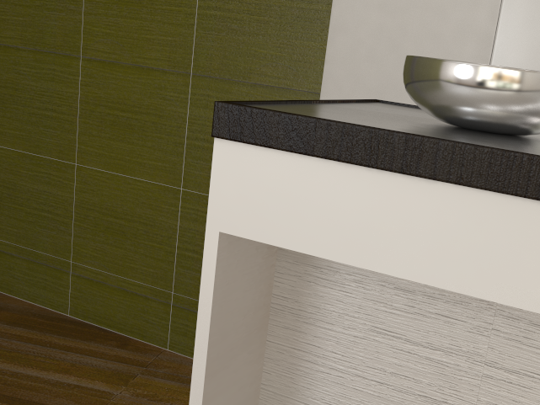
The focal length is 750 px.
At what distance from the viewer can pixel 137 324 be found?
3018 mm

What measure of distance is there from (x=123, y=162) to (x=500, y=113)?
2.04m

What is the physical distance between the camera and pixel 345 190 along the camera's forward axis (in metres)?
1.04

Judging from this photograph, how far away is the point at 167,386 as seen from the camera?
2654 millimetres

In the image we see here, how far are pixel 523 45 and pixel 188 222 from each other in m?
1.34

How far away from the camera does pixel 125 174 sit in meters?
2.95

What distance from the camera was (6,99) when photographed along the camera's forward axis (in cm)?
320

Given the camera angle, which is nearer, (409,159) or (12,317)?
(409,159)

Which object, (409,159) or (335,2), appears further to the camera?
(335,2)

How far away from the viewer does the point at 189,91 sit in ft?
9.04

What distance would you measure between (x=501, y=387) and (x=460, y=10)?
1.40m

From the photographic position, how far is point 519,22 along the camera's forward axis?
2178 mm

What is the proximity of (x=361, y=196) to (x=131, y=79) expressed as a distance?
2.01 metres

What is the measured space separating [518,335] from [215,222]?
19.9 inches

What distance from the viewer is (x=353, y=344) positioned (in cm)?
129

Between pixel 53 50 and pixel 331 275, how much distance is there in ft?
6.98

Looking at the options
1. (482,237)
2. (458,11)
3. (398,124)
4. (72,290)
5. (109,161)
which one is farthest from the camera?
(72,290)

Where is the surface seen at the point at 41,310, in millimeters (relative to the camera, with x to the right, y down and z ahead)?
(-984, 466, 3234)

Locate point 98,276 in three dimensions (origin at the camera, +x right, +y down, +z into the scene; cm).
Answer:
(-71, 31, 309)

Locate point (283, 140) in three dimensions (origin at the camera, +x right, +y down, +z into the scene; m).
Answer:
(0.02, -0.09, 1.07)

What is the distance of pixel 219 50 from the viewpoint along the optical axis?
105 inches

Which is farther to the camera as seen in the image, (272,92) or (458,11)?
(272,92)

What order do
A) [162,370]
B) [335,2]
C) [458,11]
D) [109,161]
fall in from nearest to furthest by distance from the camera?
[458,11] → [335,2] → [162,370] → [109,161]
